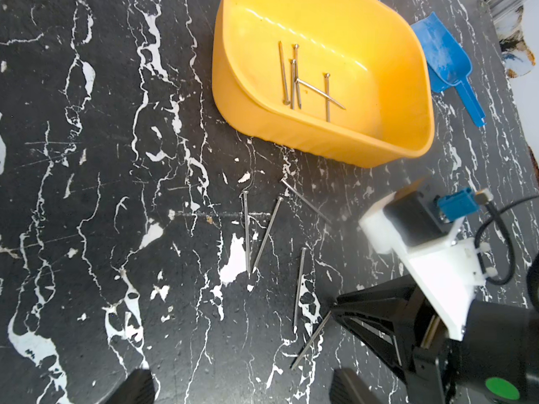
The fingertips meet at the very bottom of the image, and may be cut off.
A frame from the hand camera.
* **distance camera to the shallow round-cornered storage box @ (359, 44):** 339 millimeters.
* **the shallow round-cornered storage box left/right from fingers:** Right by 138 millimeters.
* **up/down move to align with the shallow round-cornered storage box (tool frame):** Up by 115 millimeters.
